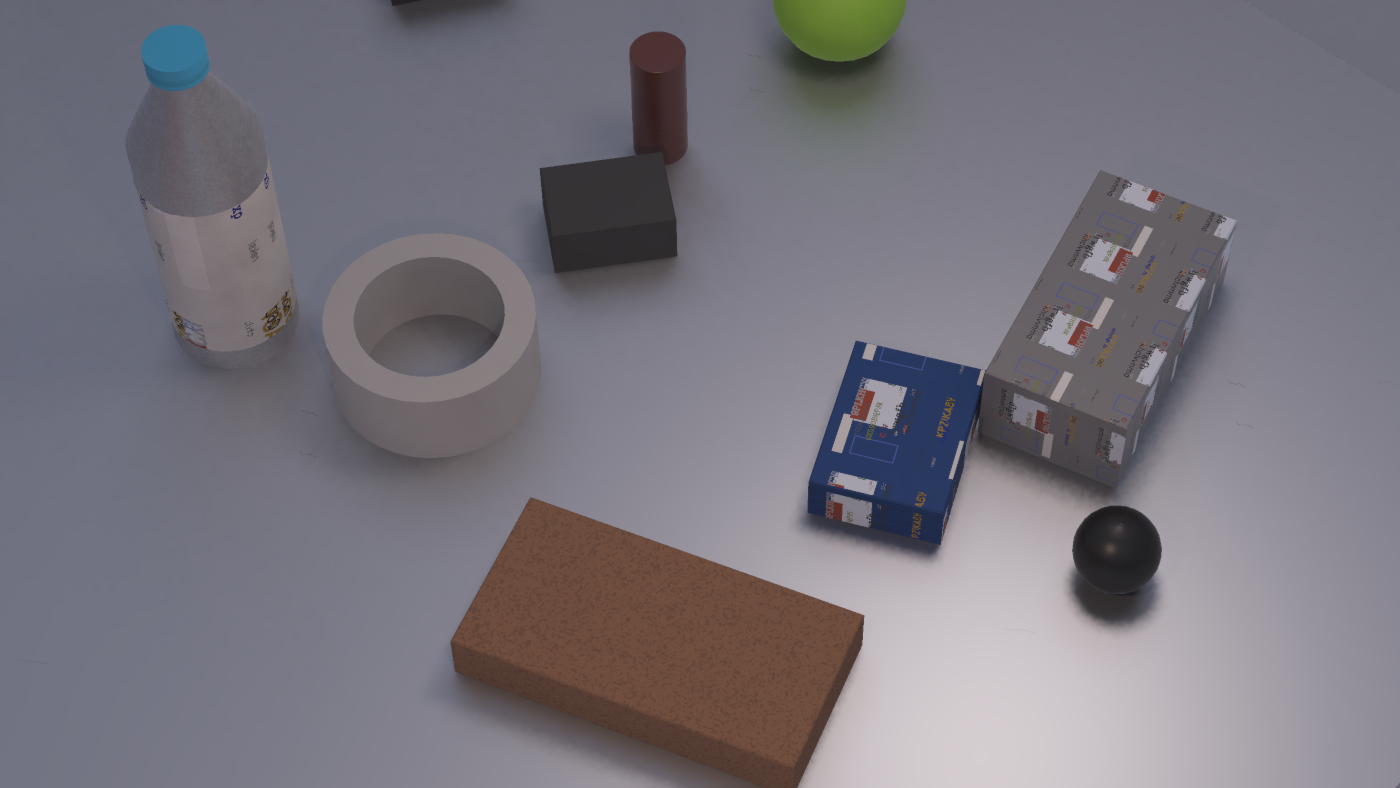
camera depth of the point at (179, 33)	1.33 meters
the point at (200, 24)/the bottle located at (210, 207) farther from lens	the point at (200, 24)
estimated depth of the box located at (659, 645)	1.33 meters
